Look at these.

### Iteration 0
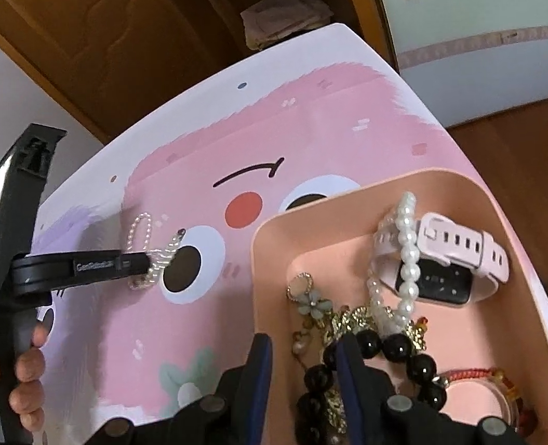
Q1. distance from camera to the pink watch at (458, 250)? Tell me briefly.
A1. Roughly 111 mm from the viewpoint.

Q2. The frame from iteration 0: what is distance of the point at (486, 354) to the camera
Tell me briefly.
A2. Roughly 126 mm from the viewpoint.


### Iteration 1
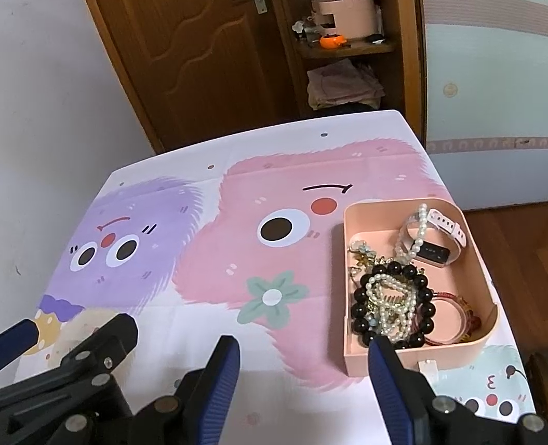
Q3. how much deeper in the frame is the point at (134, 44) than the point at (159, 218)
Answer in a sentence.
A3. It's 822 mm farther away.

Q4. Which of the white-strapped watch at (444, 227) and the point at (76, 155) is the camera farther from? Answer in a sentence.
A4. I think the point at (76, 155).

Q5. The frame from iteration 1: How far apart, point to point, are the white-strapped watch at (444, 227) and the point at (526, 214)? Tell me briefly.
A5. 1258 mm or so.

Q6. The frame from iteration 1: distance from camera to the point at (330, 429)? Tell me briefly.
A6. About 215 mm.

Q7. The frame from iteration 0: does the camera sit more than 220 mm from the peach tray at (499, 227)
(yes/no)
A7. No.

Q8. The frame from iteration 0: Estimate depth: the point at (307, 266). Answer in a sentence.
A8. I'd say 200 mm.

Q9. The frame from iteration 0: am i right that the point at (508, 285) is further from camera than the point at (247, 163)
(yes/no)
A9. No.

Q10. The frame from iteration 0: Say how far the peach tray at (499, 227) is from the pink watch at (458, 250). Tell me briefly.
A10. approx 31 mm

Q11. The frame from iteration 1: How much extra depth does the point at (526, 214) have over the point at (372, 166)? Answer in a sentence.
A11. The gap is 630 mm.

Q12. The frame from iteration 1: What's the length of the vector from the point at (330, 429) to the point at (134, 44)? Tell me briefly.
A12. About 1725 mm apart.

